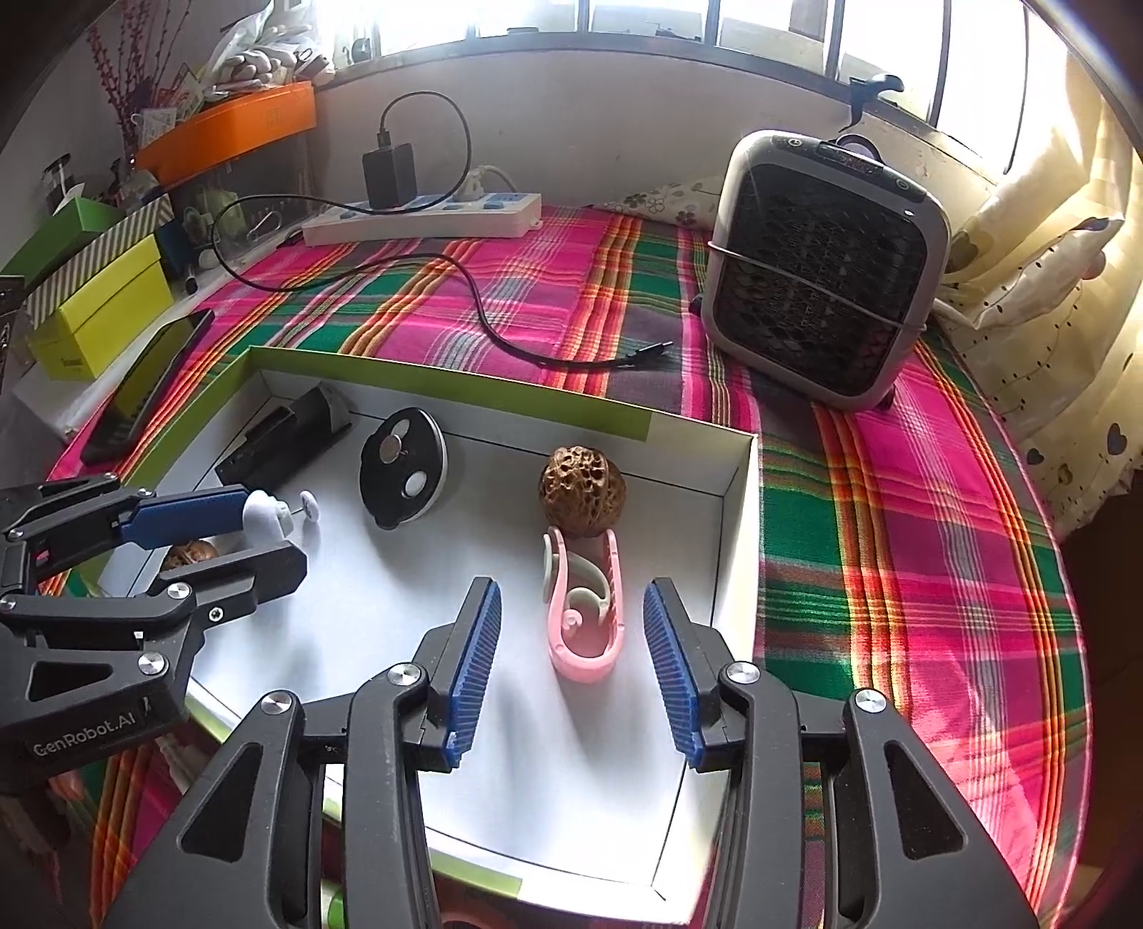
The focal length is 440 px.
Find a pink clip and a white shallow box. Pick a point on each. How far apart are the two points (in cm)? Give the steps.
Pink clip: pixel (585, 647), depth: about 11.8 cm
White shallow box: pixel (573, 805), depth: about 9.8 cm
Gap in the image plane: about 4.4 cm
Depth gap = 11.8 - 9.8 = 2.0 cm
Total distance = sqrt(gap in the image plane^2 + depth gap^2) = sqrt(4.4^2 + 2.0^2) = 4.8 cm
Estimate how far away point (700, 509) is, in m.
0.162
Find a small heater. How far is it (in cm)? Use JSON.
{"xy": [827, 246], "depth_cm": 15.4}
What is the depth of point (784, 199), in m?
0.152
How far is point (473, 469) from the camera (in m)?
0.172
